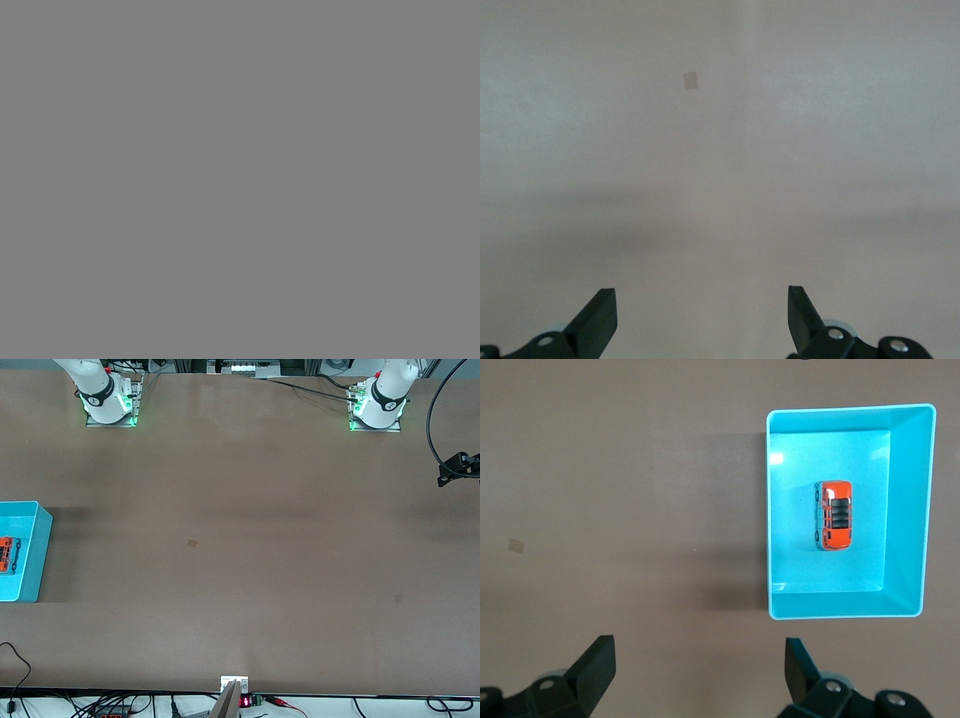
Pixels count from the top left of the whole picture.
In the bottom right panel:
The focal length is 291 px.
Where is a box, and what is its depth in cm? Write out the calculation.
Location: (903, 516)
Opposite edges: (850, 408), (853, 617)
Span in pixels = √((853 − 850)² + (617 − 408)²) = 209 px
Real span ≈ 31.8 cm
Distance = focal length × real span ÷ span in pixels = 291 × 31.8 ÷ 209 = 44.3 cm
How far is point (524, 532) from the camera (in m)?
0.558
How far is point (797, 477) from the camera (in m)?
0.524
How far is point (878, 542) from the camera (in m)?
0.533
